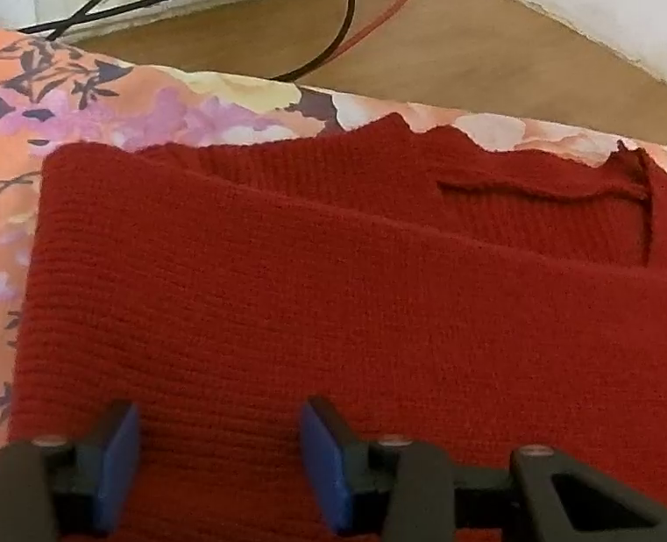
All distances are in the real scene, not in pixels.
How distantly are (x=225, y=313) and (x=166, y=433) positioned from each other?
1.84 inches

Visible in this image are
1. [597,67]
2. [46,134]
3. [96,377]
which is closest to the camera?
[96,377]

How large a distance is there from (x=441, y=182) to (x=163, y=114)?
0.444 feet

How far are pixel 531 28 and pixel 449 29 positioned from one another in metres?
0.101

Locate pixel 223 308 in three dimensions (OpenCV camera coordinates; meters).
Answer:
(-0.033, 0.011, 0.194)

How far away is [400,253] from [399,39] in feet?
0.938

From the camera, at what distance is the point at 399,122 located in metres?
0.321

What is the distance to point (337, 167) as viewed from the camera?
29.2 centimetres

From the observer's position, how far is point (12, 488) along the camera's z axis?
3.13 inches

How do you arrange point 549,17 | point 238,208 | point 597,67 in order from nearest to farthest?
point 238,208
point 597,67
point 549,17

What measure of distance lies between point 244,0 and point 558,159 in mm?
265

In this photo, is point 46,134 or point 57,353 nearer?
point 57,353

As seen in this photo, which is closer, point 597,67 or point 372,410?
point 372,410

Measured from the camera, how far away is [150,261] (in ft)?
0.654

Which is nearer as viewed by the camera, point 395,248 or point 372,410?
point 372,410

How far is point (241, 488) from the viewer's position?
0.152m

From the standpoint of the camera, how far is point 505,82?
447 mm

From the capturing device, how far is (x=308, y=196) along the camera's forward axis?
27.5cm

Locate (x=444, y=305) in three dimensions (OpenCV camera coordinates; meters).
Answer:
(0.037, 0.011, 0.216)

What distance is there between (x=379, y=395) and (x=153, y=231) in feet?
0.297

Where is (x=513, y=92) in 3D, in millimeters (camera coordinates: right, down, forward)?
(131, -124, 438)

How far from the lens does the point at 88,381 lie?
0.167 metres

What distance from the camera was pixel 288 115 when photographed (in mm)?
318
